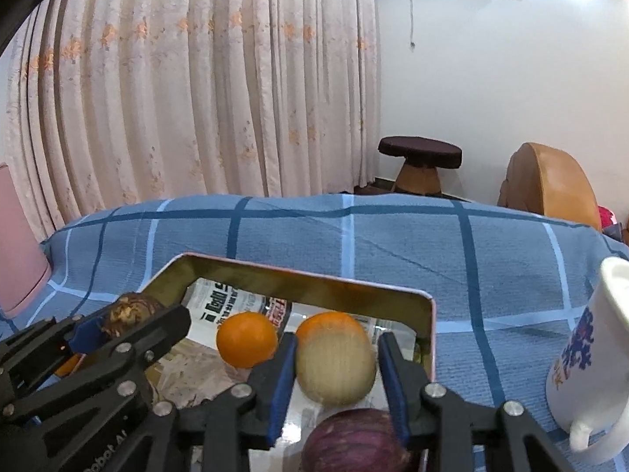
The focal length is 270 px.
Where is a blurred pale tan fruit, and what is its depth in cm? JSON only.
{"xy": [336, 368], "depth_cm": 9.6}
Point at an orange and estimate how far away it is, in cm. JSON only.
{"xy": [246, 339], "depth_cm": 15.4}
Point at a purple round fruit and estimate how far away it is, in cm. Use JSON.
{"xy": [355, 453], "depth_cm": 8.2}
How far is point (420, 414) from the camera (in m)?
0.070
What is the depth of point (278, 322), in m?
0.195
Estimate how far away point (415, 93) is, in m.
1.843
